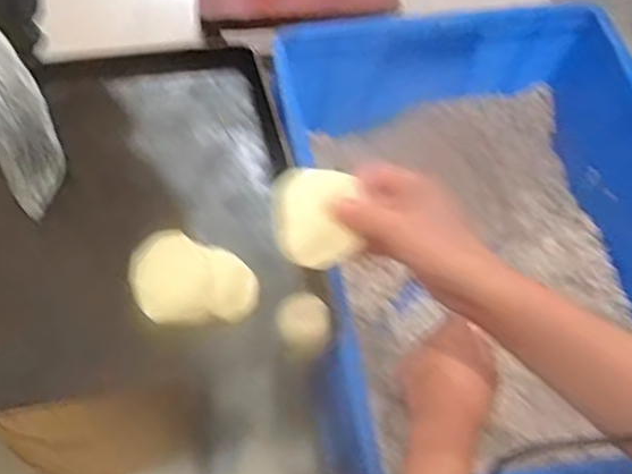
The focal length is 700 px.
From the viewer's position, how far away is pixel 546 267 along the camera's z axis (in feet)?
2.927

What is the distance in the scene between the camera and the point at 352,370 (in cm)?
61.8

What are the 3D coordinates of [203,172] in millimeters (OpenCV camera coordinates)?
(-121, -69, 735)

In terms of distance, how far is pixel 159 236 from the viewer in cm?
64.8

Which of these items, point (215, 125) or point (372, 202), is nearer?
point (372, 202)

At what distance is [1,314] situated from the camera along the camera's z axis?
656mm

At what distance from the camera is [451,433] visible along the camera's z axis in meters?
0.509

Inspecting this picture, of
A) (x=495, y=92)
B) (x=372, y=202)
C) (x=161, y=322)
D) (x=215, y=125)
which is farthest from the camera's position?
(x=495, y=92)

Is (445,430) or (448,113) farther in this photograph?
(448,113)

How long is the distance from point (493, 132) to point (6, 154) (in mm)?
619

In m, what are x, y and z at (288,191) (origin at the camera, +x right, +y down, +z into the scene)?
(-0.021, -0.033, 0.495)

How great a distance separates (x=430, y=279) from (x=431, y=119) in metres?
0.494

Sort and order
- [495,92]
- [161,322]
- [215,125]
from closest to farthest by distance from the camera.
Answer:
[161,322]
[215,125]
[495,92]

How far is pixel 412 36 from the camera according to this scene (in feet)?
2.727

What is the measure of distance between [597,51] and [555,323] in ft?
1.590

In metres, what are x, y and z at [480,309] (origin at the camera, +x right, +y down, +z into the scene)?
(0.105, 0.046, 0.477)

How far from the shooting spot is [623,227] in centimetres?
86.0

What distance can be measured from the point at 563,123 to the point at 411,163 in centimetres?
19.1

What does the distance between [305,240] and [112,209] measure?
32.5 centimetres

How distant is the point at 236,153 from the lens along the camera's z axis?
74.5 centimetres

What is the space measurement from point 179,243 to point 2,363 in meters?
0.205

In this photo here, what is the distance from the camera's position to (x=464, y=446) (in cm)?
50.7

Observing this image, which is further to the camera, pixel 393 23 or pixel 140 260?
pixel 393 23
